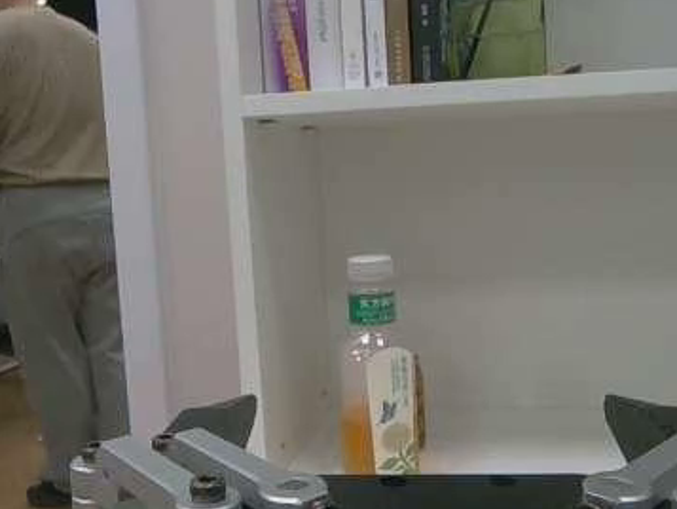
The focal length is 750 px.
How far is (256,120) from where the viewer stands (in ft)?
2.158

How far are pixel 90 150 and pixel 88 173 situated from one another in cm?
6.3

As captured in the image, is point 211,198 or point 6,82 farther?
point 6,82

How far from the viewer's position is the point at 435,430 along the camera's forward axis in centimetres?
79.5

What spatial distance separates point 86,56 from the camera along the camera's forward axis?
2027 mm

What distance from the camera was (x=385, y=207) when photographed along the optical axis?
0.854 m

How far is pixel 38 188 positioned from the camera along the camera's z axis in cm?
199.1

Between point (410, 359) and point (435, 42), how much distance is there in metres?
0.275

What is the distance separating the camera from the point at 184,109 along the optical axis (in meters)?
0.902

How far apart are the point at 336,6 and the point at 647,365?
0.509m

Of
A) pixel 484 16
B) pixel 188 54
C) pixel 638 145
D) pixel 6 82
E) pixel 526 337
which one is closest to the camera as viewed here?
pixel 484 16

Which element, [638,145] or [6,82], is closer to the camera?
[638,145]

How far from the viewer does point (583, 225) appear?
31.73 inches

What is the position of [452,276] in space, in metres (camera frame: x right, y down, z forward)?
(0.130, 0.025, 0.847)

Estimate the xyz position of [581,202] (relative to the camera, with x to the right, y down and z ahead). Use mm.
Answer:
(267, -57, 803)

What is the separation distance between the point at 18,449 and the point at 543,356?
272.2 cm

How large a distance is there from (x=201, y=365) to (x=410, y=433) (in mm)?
364

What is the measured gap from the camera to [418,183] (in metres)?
0.842

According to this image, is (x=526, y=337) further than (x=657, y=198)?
Yes

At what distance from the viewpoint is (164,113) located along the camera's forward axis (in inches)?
35.78

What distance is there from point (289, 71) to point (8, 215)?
1.539 metres

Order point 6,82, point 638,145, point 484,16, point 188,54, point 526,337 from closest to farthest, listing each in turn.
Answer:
point 484,16 → point 638,145 → point 526,337 → point 188,54 → point 6,82

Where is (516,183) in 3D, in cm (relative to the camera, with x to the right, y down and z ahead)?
(19.8, -7.9, 81.7)
